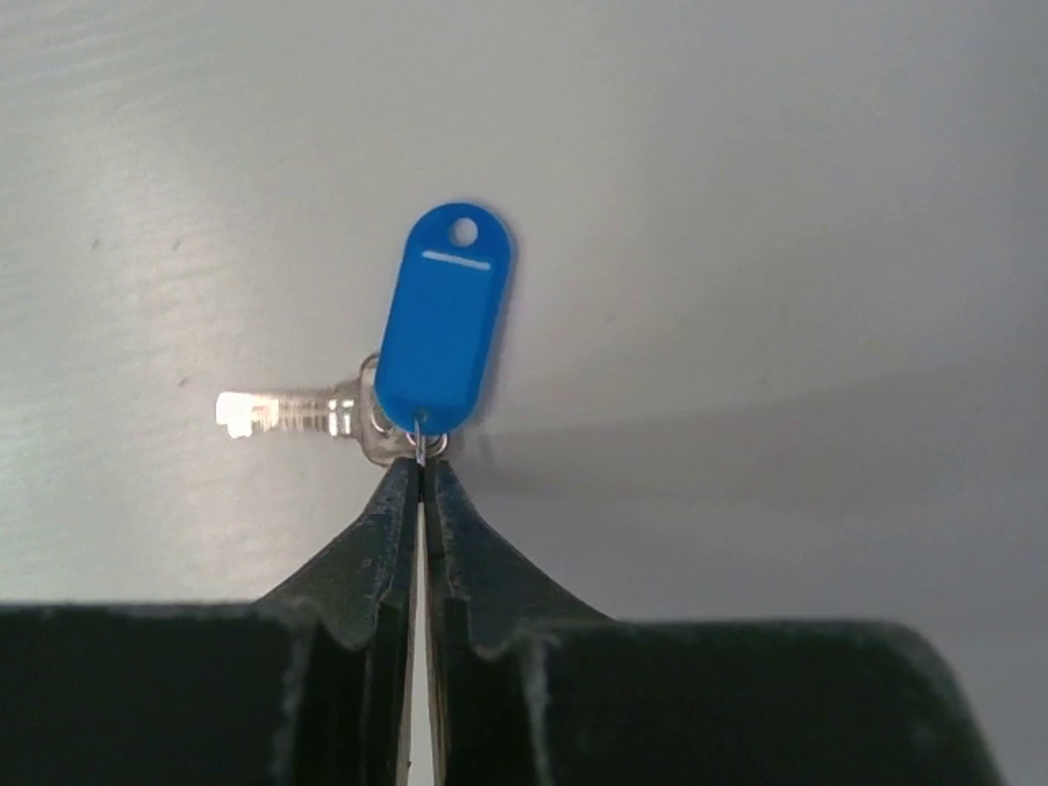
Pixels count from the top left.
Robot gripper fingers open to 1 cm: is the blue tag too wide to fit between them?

Yes

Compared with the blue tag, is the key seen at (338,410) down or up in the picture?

Down

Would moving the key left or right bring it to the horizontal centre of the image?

Right

